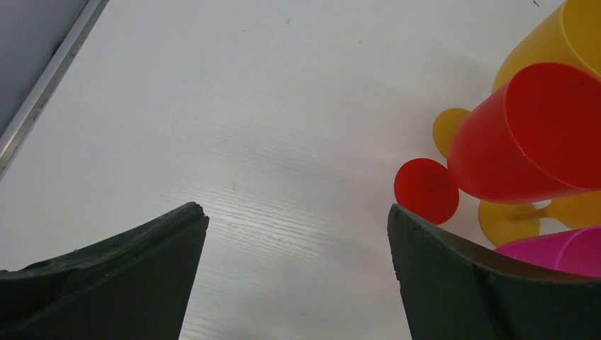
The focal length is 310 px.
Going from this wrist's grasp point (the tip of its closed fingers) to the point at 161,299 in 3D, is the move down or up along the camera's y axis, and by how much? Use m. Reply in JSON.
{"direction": "down", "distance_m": 0.027}

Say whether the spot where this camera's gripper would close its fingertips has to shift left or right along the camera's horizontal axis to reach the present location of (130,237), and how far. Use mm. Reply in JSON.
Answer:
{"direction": "left", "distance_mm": 51}

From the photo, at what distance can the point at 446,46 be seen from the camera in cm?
39.6

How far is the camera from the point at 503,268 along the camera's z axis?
2.81 inches

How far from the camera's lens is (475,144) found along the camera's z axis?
19.7 centimetres

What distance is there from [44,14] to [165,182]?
9.53 inches

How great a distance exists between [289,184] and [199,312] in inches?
5.56

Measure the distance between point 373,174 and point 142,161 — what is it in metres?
0.234

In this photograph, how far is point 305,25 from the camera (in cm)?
37.0

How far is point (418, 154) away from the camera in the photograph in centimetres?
34.4

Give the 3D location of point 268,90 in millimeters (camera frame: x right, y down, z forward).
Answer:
(-40, -91, 337)

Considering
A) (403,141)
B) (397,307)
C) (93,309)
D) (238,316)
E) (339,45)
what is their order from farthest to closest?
(339,45)
(403,141)
(397,307)
(238,316)
(93,309)

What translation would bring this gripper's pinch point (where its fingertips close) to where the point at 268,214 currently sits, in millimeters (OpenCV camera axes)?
(-30, 24, 150)

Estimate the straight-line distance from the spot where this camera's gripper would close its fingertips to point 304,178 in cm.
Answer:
16.6

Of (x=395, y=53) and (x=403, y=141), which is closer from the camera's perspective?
(x=403, y=141)

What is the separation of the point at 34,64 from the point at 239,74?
22.4cm

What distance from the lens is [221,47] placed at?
344mm

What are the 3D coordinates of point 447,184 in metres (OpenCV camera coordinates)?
(0.156, 0.012, 0.335)

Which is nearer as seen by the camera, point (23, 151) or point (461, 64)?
point (23, 151)

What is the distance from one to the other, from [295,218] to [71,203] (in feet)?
0.671

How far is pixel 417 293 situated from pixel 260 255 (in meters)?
0.201

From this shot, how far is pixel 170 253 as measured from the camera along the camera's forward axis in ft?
0.366

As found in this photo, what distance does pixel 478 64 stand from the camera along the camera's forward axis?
15.59 inches

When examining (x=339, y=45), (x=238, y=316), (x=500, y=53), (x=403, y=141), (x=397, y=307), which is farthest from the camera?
(x=500, y=53)

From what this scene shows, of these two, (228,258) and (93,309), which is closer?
(93,309)

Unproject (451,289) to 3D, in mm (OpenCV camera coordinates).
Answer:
(39, 31, 81)

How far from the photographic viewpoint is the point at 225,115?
322 millimetres
